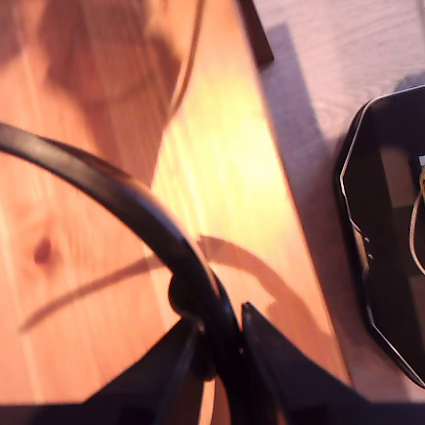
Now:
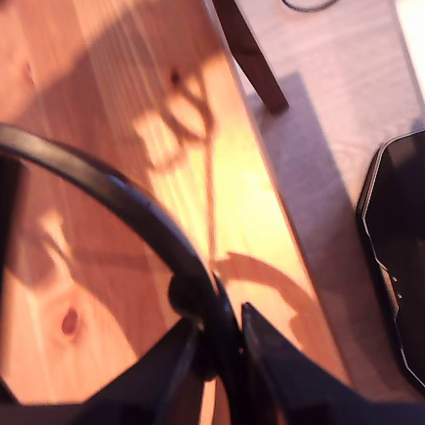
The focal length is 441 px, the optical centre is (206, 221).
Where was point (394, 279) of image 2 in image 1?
[366, 240]
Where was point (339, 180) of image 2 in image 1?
[319, 139]
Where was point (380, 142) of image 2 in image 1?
[362, 102]
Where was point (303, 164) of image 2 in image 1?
[284, 121]
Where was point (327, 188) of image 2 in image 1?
[307, 146]
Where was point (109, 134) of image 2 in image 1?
[91, 51]
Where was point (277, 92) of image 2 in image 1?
[264, 43]
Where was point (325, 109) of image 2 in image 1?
[311, 66]
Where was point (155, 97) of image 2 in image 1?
[143, 12]
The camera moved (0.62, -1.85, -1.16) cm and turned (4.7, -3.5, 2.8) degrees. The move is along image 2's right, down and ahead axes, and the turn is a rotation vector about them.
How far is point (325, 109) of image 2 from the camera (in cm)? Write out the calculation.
Match in image 1: (311, 66)
Lens distortion: small
Corrected for the turn = (311, 66) rotated by (-4.7, 3.5, -2.8) degrees = (330, 98)
Disparity in y = 98 − 109 = -11 px
Pixels from centre = 98 − 221 = -123 px
Depth = (focal length × move down − pixels from centre × move ahead) ÷ disparity = (441 × (-1.85) − (-123) × (-1.16)) ÷ (-11) = (-815.85 − 142.68) ÷ (-11) = -958.53 ÷ (-11) = 87.1 cm
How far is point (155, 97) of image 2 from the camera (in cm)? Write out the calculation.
Match in image 1: (143, 12)
Lens distortion: small
Corrected for the turn = (143, 12) rotated by (-4.7, 3.5, -2.8) degrees = (163, 59)
Disparity in y = 59 − 97 = -38 px
Pixels from centre = 59 − 221 = -162 px
Depth = (focal length × move down − pixels from centre × move ahead) ÷ disparity = (441 × (-1.85) − (-162) × (-1.16)) ÷ (-38) = (-815.85 − 187.92) ÷ (-38) = -1003.77 ÷ (-38) = 26.4 cm
